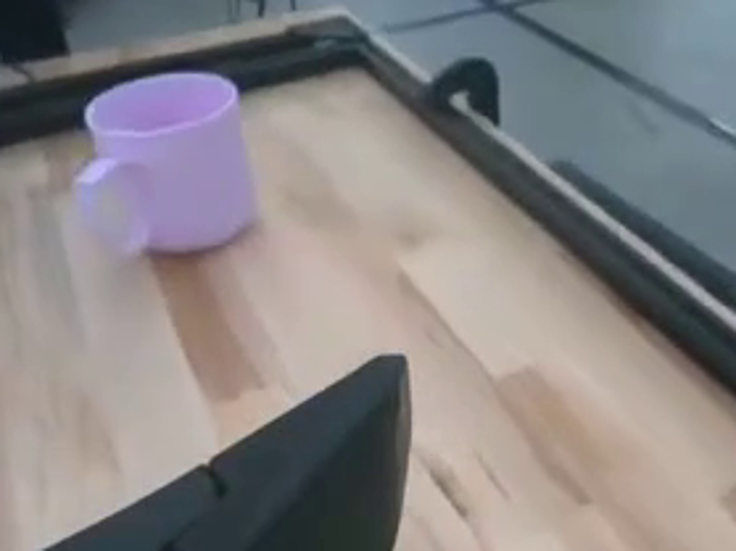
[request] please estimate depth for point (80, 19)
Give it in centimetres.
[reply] Somewhere near 345.9 centimetres.
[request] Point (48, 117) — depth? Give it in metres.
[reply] Its depth is about 0.738 metres.
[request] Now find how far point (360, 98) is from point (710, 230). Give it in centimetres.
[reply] Somewhere around 149.9 centimetres.
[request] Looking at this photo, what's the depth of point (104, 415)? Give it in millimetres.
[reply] 461 millimetres, roughly.
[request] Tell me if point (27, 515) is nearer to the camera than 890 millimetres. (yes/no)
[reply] yes
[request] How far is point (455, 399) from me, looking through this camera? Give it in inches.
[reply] 17.1 inches from the camera.
